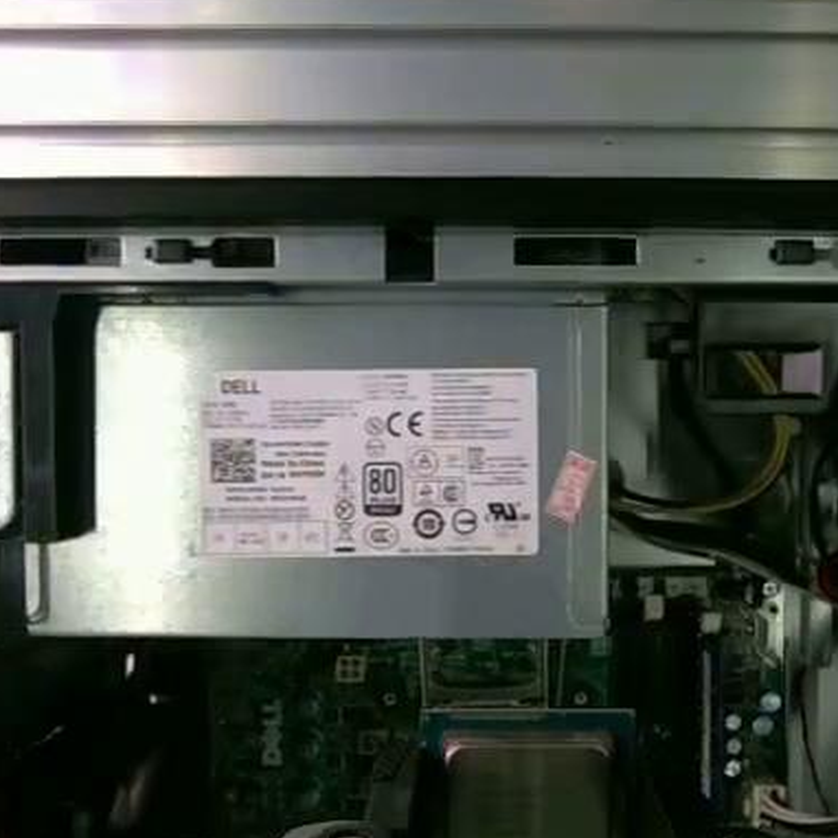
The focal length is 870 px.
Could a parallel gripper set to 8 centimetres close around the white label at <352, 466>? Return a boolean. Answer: true
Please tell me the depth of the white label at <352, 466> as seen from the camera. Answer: 19.8 centimetres
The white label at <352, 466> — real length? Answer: 7.7 centimetres
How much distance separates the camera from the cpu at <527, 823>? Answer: 14.8 centimetres
